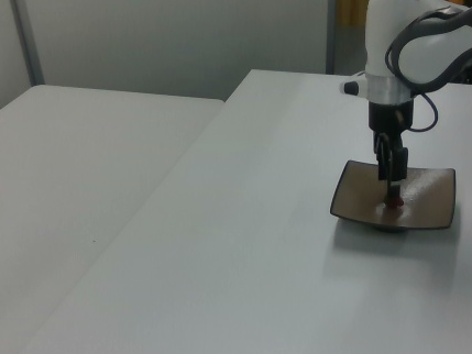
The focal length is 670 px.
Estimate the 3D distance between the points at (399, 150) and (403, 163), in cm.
2.4
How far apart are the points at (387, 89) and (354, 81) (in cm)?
6.9
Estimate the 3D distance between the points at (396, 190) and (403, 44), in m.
0.30
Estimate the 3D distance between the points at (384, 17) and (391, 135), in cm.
20.2
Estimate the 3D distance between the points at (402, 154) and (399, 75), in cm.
17.3
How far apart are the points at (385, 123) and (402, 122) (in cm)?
2.8
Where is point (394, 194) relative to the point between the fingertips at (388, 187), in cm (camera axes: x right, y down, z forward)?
-0.1, 1.6, -4.1
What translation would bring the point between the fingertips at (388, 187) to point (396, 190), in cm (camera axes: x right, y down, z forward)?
0.3, 1.0, -4.2
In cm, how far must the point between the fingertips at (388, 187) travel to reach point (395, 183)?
4.8
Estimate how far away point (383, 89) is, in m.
1.11
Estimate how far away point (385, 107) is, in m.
1.15
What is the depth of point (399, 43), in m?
0.99
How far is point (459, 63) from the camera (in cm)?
95.5
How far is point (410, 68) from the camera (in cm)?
97.9
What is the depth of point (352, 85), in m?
1.16
